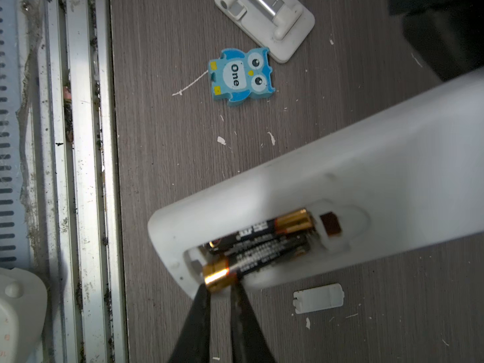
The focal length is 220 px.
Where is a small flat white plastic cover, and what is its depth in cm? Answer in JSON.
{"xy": [318, 297], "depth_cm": 26.9}
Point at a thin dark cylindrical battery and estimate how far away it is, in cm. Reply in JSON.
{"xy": [259, 256], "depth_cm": 8.7}
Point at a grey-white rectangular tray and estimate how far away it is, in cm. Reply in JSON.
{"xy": [294, 34], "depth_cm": 25.4}
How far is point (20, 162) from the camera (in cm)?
23.3
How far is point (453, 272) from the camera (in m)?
0.290
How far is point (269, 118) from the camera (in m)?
0.264
